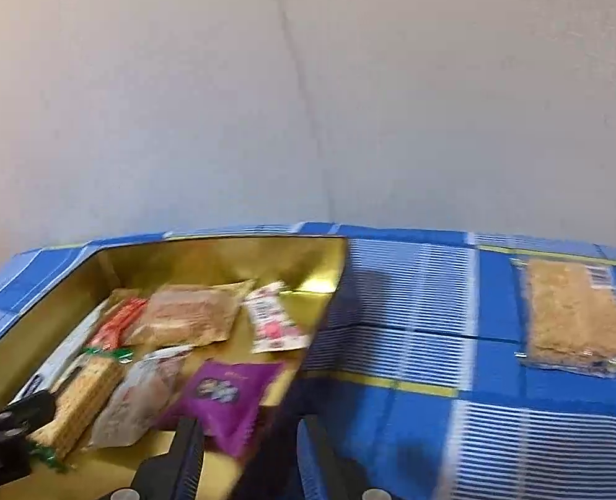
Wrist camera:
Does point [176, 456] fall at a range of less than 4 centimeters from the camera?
No.
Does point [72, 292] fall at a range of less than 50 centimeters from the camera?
Yes.
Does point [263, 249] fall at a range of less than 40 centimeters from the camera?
Yes.
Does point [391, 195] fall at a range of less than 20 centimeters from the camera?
No.
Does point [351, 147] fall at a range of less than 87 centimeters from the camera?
Yes.
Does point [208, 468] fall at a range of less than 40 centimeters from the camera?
Yes.
